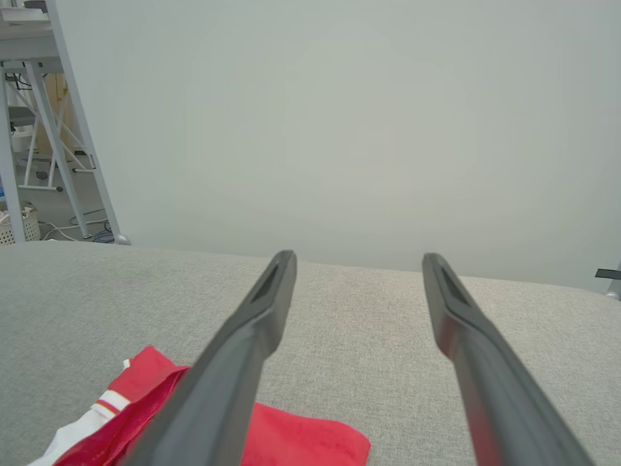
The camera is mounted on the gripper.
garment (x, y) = [297, 440]
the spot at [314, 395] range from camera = 269 mm.
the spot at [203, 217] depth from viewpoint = 802 mm.
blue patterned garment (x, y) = Blue patterned garment not visible.
